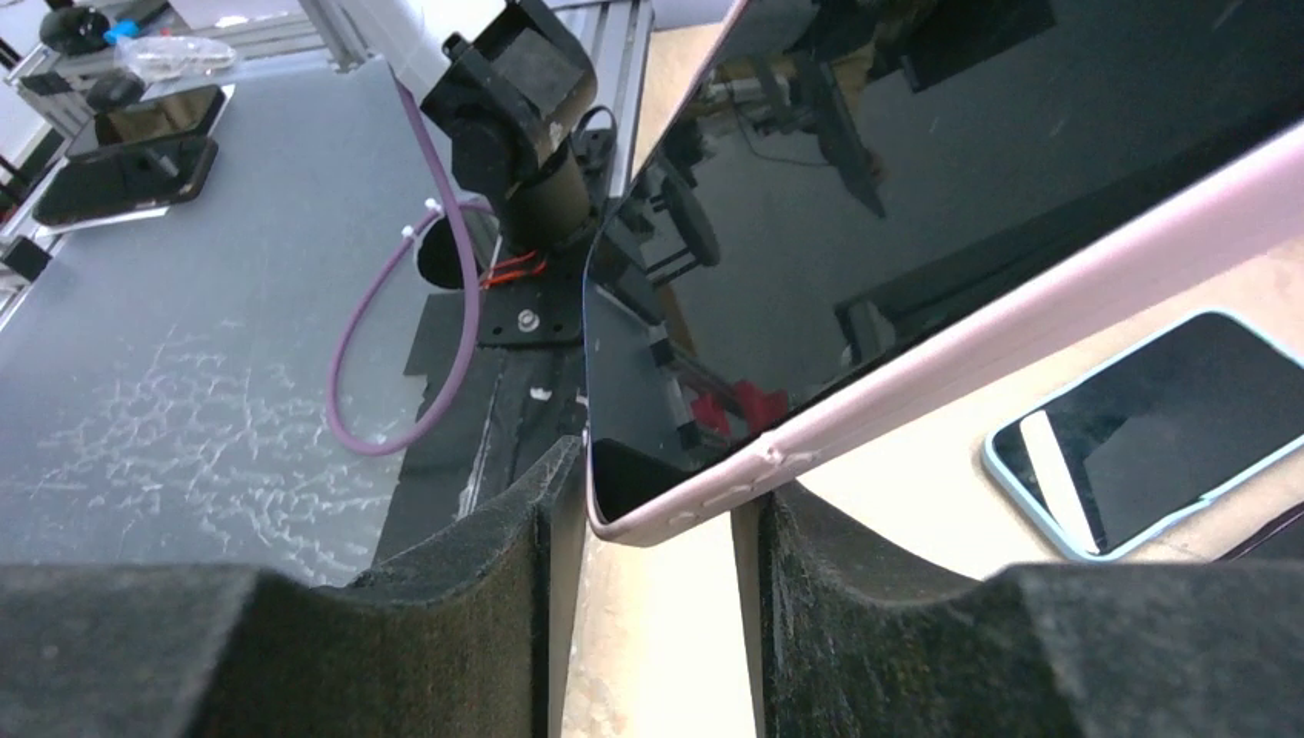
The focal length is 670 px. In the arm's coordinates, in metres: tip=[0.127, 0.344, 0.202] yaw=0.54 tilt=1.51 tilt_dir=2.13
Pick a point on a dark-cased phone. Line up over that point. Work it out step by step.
Dark-cased phone: at (1180, 418)
Going straight down, the gripper lands at: (657, 448)
Error right in the picture ≈ 0.210 m
Error up in the picture ≈ 0.088 m
Picture right, in the arm's axes = (cos(yaw), sin(yaw)) = (cos(0.54), sin(0.54)) = (0.858, 0.514)
Picture up, in the arm's axes = (-sin(yaw), cos(yaw)) = (-0.514, 0.858)
Move = error right * picture right + error up * picture up = 0.210 * (0.858, 0.514) + 0.088 * (-0.514, 0.858) = (0.135, 0.183) m
Goal = tip + move = (0.127, 0.344) + (0.135, 0.183) = (0.262, 0.527) m
Length of the move = sqrt(0.135^2 + 0.183^2) = 0.227 m
Already lined up (within 0.02 m)? 0.227 >= 0.02, so no
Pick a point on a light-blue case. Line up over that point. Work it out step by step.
Light-blue case: at (1003, 475)
Going straight down, the gripper lands at: (657, 448)
Error right in the picture ≈ 0.128 m
Error up in the picture ≈ 0.069 m (measured in the arm's xy plane; from this camera angle, the point appears below the landing spot)
Picture right, in the arm's axes = (cos(yaw), sin(yaw)) = (cos(0.54), sin(0.54)) = (0.858, 0.514)
Picture up, in the arm's axes = (-sin(yaw), cos(yaw)) = (-0.514, 0.858)
Move = error right * picture right + error up * picture up = 0.128 * (0.858, 0.514) + 0.069 * (-0.514, 0.858) = (0.074, 0.125) m
Goal = tip + move = (0.127, 0.344) + (0.074, 0.125) = (0.201, 0.469) m
Length of the move = sqrt(0.074^2 + 0.125^2) = 0.145 m
Already lined up (within 0.02 m)? 0.145 >= 0.02, so no
